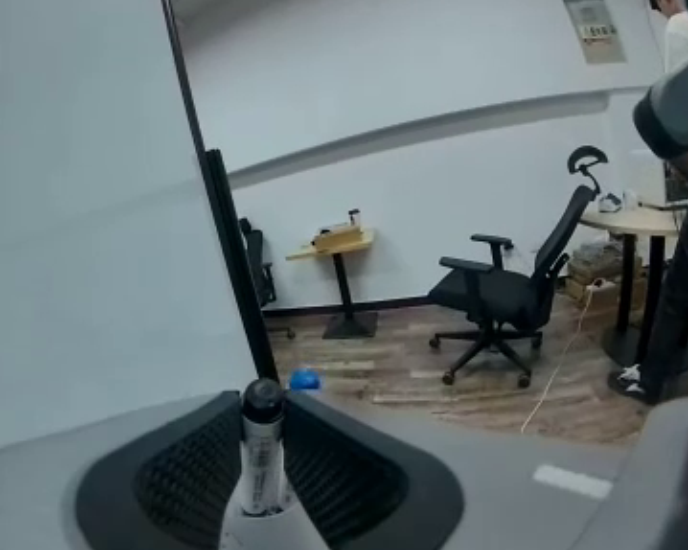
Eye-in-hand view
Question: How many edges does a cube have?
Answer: A cube has 12 edges.

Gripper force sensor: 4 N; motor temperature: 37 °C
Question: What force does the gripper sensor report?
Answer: 4 N

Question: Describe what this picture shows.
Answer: A gripper holds a marker with a black cap in front of an office space with a black swivel chair, tables, white walls and a wood-look floor.

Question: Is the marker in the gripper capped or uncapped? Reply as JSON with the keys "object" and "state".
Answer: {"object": "marker", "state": "capped"}

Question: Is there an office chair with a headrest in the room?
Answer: Yes, there is a black office chair with a headrest.

Question: Which one is more in the foreground, point (326, 160) or the marker at (261, 457)?
Answer: The marker at (261, 457).

